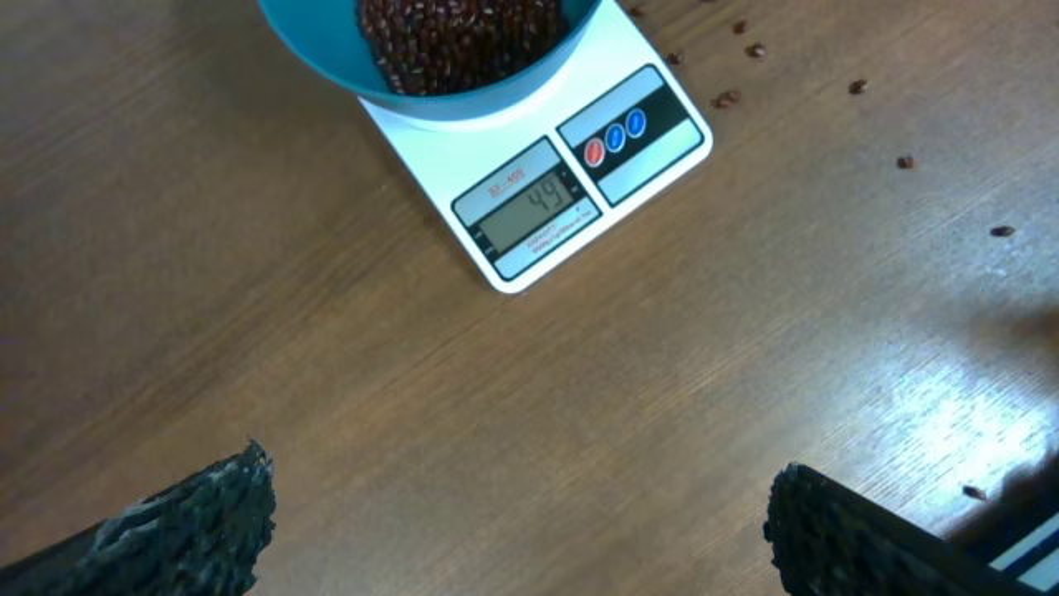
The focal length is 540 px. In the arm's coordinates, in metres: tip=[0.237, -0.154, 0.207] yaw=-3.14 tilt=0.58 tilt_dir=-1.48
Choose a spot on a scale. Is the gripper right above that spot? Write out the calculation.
Scale: pixel (535, 173)
Where the gripper would land: (547, 402)
Error right in the image ≈ -0.008 m
Error up in the image ≈ 0.129 m
Image right, in the arm's axes = (cos(yaw), sin(yaw)) = (cos(-3.14), sin(-3.14)) = (-1.000, -0.002)
Image up, in the arm's axes = (-sin(yaw), cos(yaw)) = (0.002, -1.000)
Move = error right * image right + error up * image up = -0.008 * (-1.000, -0.002) + 0.129 * (0.002, -1.000) = (0.008, -0.129) m
Goal = tip + move = (0.237, -0.154) + (0.008, -0.129) = (0.245, -0.283) m
Distance to move = sqrt(0.008^2 + (-0.129)^2) = 0.129 m
Lined up (within 0.02 m)? 0.129 >= 0.02, so no
